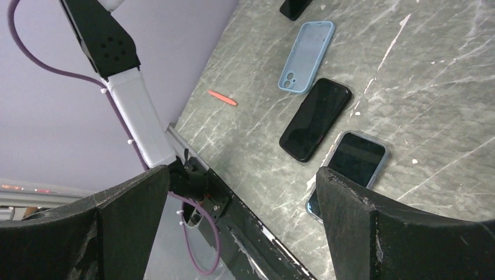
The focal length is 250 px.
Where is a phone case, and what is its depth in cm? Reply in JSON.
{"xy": [361, 134], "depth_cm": 40.0}
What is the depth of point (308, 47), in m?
0.52
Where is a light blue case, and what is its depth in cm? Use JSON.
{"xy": [315, 34], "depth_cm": 51.5}
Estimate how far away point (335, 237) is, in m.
0.11
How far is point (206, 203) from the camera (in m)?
0.58
